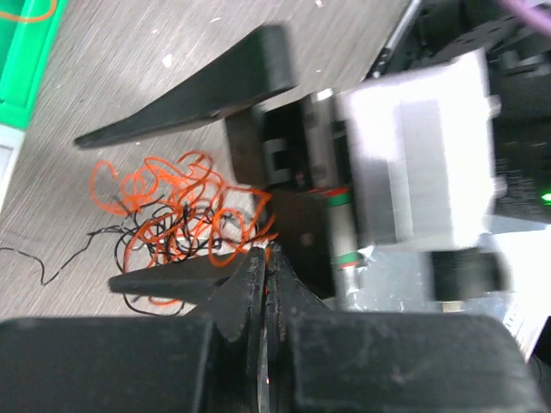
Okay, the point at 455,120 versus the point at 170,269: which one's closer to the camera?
the point at 455,120

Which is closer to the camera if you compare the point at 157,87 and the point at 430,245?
the point at 430,245

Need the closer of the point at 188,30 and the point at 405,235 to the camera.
the point at 405,235

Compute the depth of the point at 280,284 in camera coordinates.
0.101 m

